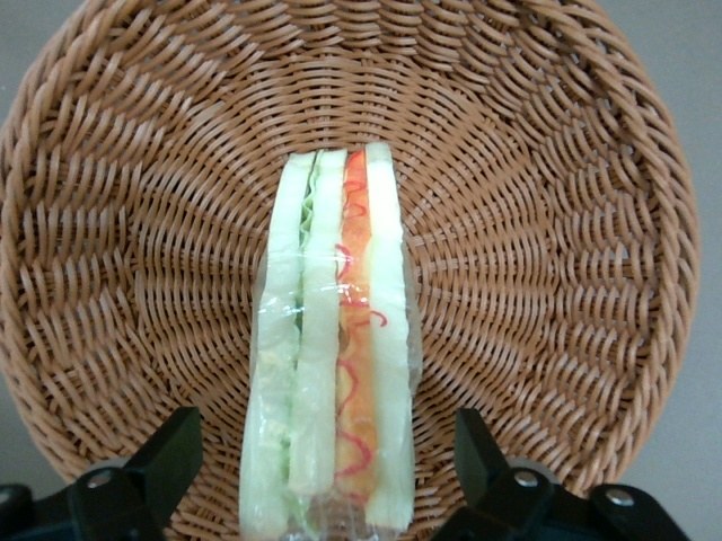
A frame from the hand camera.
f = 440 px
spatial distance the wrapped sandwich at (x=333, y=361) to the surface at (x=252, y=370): 2.6 cm.
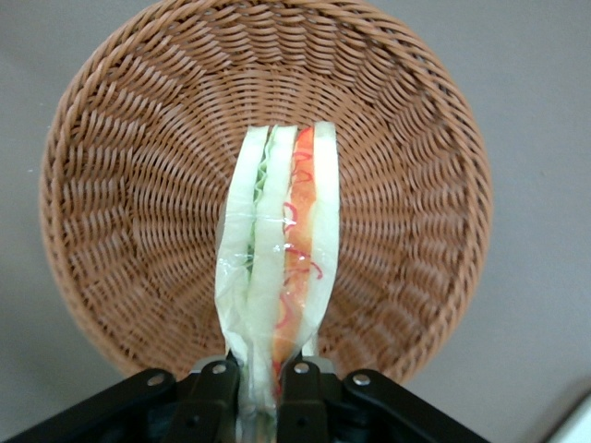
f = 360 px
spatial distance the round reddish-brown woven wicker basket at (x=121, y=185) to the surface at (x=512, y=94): 30.3 cm.
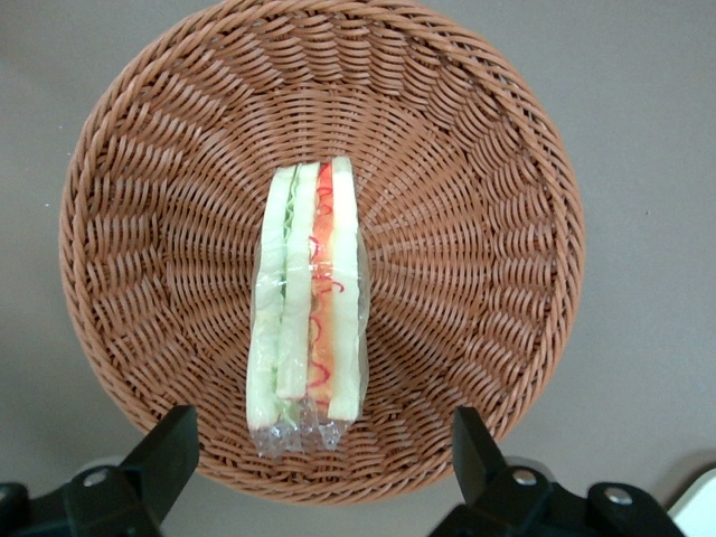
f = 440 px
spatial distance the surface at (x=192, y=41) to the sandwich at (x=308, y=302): 14.7 cm.
